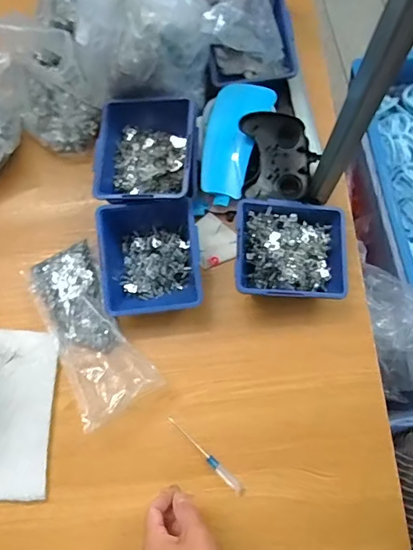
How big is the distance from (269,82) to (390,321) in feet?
1.50

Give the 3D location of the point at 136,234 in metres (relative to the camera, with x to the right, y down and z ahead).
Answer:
(-0.093, -0.054, 0.605)

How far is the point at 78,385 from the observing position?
0.53 meters

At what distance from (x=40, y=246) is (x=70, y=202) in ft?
0.24

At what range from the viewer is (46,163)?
651 millimetres

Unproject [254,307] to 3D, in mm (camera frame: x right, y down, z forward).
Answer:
(63, 44, 585)

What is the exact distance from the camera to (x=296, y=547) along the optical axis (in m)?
0.49

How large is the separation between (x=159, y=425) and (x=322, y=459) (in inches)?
7.97

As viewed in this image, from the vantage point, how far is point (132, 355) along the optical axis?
53.2 cm

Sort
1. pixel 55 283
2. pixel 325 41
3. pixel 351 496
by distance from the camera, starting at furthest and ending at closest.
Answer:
pixel 325 41
pixel 55 283
pixel 351 496

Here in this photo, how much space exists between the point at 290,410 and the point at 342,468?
0.09m

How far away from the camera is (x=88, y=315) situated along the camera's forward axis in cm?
55.5

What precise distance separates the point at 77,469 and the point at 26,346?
16.7cm

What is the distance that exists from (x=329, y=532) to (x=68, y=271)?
43.9cm

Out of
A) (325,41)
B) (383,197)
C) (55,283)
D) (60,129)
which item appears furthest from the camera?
(325,41)

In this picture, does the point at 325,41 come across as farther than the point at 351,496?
Yes

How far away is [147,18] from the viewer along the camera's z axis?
51.6cm

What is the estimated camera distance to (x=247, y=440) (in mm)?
534

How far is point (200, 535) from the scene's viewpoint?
404 millimetres

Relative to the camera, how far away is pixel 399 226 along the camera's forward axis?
95.7cm

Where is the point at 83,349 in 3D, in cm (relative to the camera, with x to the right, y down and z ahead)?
(-15.2, 9.3, 55.5)

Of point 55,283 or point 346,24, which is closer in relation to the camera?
point 55,283

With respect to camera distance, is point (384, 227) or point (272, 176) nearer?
point (272, 176)
